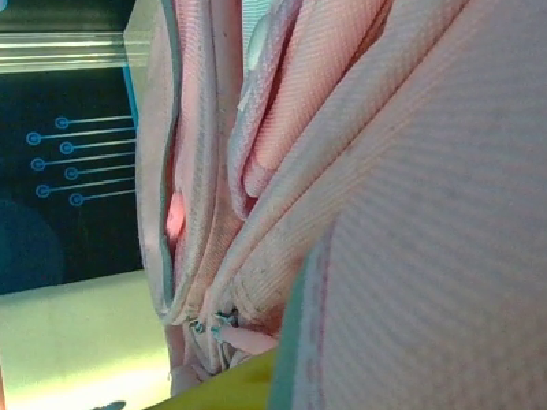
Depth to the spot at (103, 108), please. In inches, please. 30.5 inches
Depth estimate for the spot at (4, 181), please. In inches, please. 28.1 inches
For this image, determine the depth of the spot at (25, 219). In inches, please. 28.2 inches
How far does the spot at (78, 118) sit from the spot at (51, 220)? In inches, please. 5.8 inches
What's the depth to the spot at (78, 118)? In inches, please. 30.0 inches
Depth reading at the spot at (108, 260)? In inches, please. 29.2 inches
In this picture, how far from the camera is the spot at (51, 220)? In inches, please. 28.5 inches
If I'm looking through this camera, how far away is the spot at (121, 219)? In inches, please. 29.8 inches
